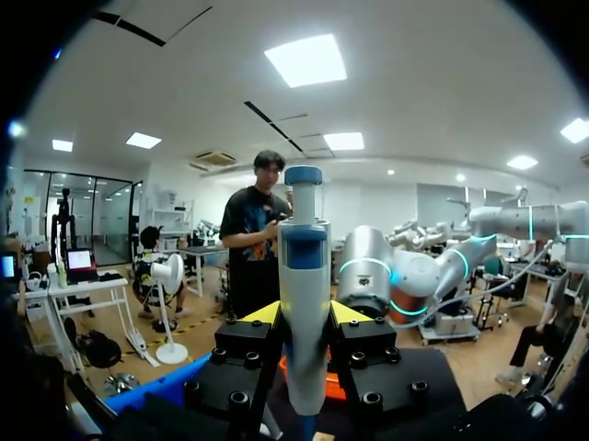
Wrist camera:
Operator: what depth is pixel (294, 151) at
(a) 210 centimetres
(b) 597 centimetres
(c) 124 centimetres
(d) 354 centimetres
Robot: (d) 354 centimetres
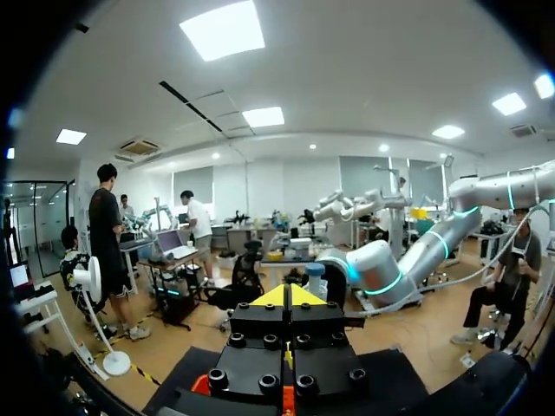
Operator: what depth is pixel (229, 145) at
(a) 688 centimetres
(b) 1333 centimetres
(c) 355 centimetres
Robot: (c) 355 centimetres
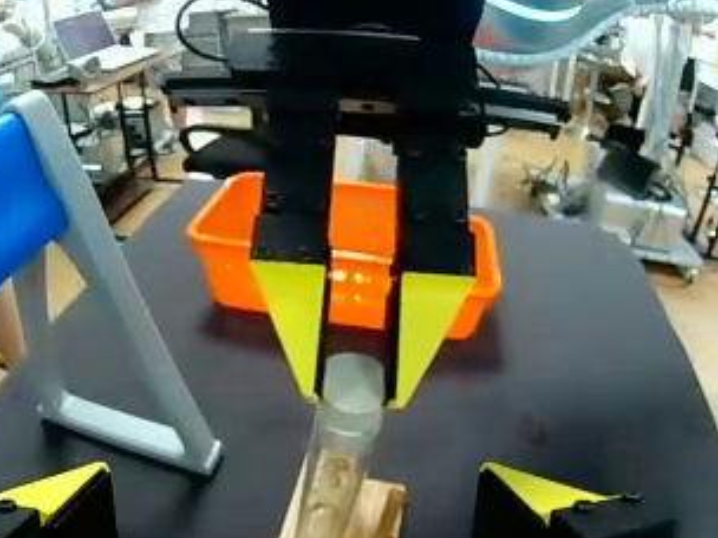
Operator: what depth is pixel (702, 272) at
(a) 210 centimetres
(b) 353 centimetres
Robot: (a) 210 centimetres
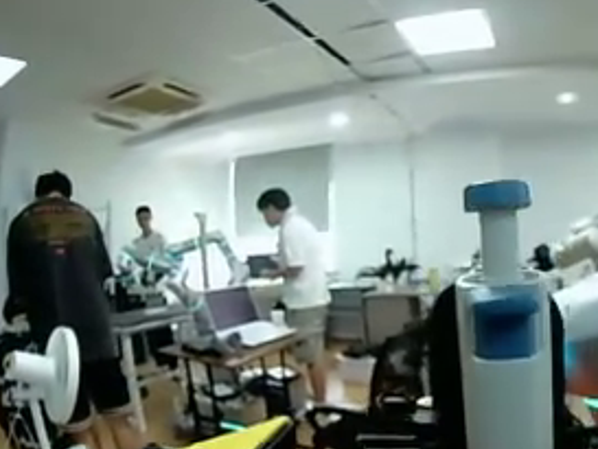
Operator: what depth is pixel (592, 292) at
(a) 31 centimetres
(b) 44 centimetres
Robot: (a) 31 centimetres
